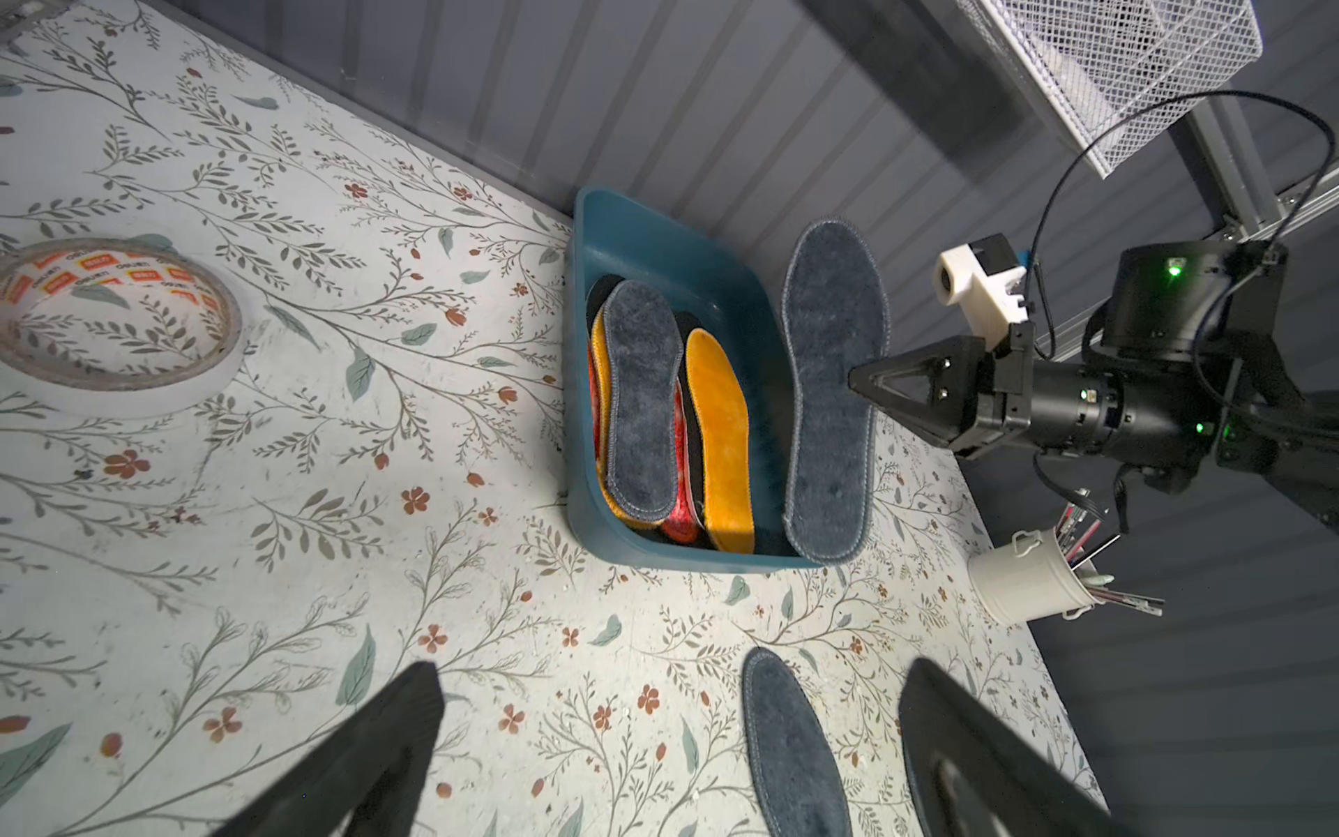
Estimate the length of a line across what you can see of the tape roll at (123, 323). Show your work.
True size ≈ 9.6 cm
Edges: (123, 240), (123, 418)
Apparent size = 418 - 240 = 178 px
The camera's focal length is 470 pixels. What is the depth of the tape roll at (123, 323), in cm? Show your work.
Distance from the camera = focal length · true size / apparent size = 470 · 9.6 / 178 = 25.3 cm
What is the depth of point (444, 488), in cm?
30.5
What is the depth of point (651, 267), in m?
0.536
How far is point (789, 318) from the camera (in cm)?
34.6
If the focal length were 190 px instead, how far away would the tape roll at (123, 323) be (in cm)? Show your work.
Distance from the camera = focal length · true size / apparent size = 190 · 9.6 / 178 = 10.2 cm
